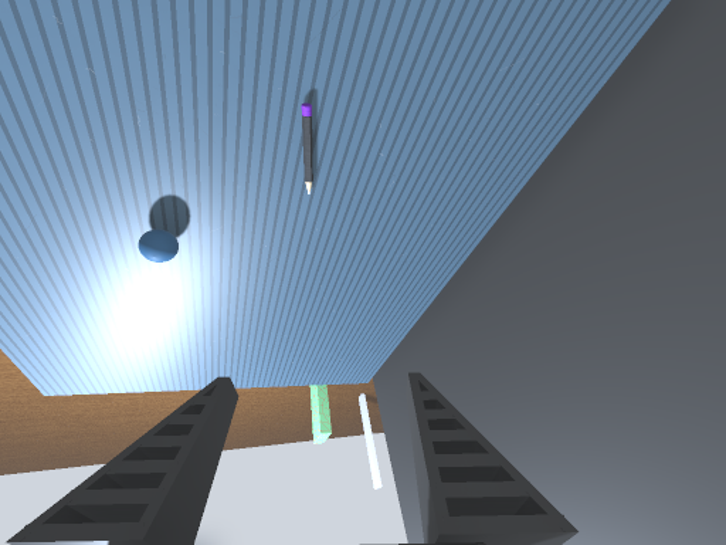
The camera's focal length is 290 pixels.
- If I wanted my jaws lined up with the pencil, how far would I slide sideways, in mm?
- left 42 mm
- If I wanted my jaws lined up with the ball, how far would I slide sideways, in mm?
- left 232 mm
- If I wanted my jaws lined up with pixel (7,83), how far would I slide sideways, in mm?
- left 290 mm
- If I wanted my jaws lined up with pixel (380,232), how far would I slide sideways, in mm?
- right 48 mm
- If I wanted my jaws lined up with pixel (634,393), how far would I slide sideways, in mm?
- right 312 mm
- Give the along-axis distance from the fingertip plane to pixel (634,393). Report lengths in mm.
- 107 mm
